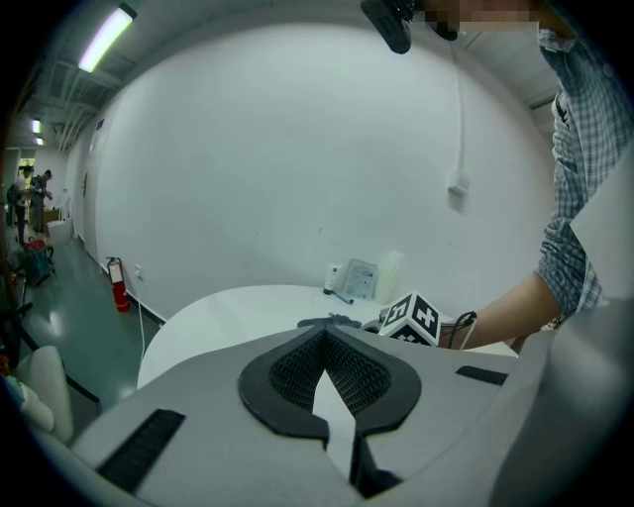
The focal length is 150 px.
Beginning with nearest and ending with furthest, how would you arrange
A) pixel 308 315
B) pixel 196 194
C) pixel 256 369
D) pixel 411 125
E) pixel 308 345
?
pixel 256 369, pixel 308 345, pixel 308 315, pixel 411 125, pixel 196 194

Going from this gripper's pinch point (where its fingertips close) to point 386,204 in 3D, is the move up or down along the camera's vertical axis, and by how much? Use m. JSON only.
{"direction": "up", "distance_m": 0.236}

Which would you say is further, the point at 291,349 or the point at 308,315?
the point at 308,315

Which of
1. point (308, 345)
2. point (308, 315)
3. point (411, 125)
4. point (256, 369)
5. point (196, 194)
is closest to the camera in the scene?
point (256, 369)

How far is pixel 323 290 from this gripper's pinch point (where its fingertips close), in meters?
0.444

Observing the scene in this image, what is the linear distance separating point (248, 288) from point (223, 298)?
0.296ft

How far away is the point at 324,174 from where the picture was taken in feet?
1.713

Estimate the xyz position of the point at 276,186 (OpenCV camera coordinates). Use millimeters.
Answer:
(-167, -252, 538)

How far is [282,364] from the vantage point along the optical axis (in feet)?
0.193

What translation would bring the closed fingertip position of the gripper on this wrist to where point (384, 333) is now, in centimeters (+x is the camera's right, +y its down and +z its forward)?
(8.3, 6.1, 7.6)

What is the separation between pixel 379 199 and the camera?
0.531 m

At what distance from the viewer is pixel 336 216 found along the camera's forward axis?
55.2cm

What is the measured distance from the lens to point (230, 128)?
487mm

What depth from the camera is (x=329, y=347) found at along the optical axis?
92 millimetres

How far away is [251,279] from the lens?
619mm

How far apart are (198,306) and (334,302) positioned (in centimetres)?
40.5

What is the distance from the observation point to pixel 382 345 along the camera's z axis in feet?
0.235

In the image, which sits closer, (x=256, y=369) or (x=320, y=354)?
(x=256, y=369)

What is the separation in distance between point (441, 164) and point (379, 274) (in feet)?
1.803

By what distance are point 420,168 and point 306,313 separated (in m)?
0.685

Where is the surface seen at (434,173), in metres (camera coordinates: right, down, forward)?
(0.476, -0.327, 0.493)

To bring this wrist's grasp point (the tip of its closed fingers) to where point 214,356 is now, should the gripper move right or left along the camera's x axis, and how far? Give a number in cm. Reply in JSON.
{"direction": "left", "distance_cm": 6.0}

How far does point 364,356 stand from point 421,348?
33 mm

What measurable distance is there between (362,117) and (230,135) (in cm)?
55.8

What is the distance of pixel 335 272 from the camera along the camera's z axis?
0.523 m

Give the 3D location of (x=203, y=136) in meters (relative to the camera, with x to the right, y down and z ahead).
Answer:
(-0.552, -0.550, 0.493)

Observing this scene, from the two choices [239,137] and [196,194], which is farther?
[196,194]
